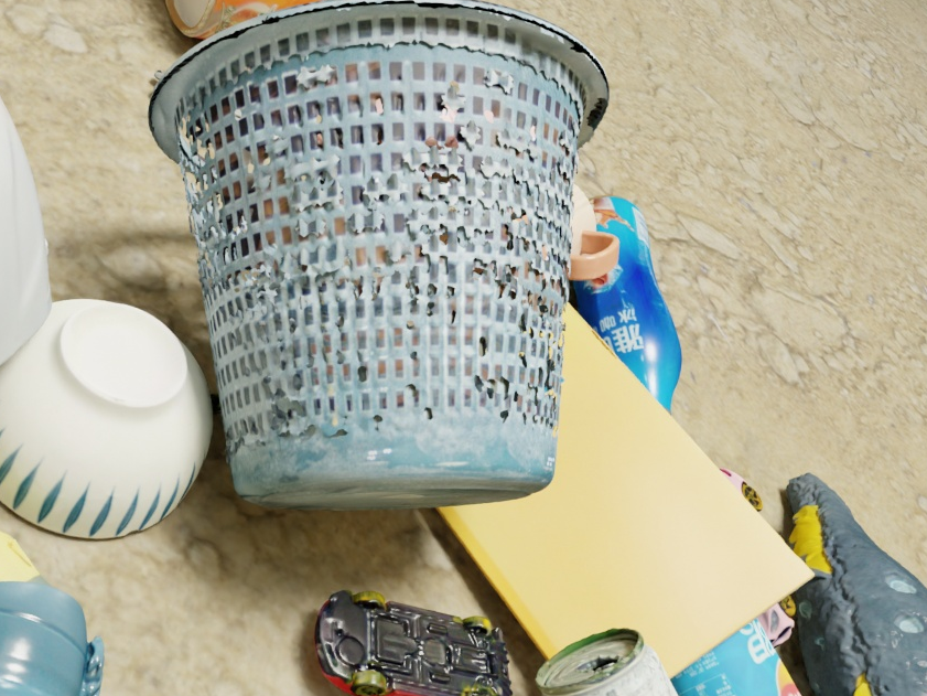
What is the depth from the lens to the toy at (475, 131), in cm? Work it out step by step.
Edge pixels: (372, 127), (577, 129)
Physical size parallel to the image plane: about 15.4 cm
Apparent size = sqrt((577 - 372)^2 + (129 - 127)^2) = 205 px
Focal length: about 1010 px
Depth = focal length * physical size / apparent size = 1010 * 15.4 / 205 = 75.9 cm
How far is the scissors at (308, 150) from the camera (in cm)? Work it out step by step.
Edge pixels: (156, 135), (460, 89)
Physical size parallel to the image plane: about 21.1 cm
Apparent size = sqrt((460 - 156)^2 + (135 - 89)^2) = 307 px
Depth = focal length * physical size / apparent size = 1010 * 21.1 / 307 = 69.4 cm
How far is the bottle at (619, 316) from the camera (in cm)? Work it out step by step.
Edge pixels: (606, 196), (666, 409)
Physical size parallel to the image plane: about 15.7 cm
Apparent size = sqrt((666 - 606)^2 + (409 - 196)^2) = 221 px
Depth = focal length * physical size / apparent size = 1010 * 15.7 / 221 = 71.8 cm
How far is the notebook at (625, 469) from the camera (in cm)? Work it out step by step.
Edge pixels: (565, 308), (810, 579)
Physical size parallel to the image plane: about 20.2 cm
Apparent size = sqrt((810 - 565)^2 + (579 - 308)^2) = 365 px
Depth = focal length * physical size / apparent size = 1010 * 20.2 / 365 = 55.9 cm
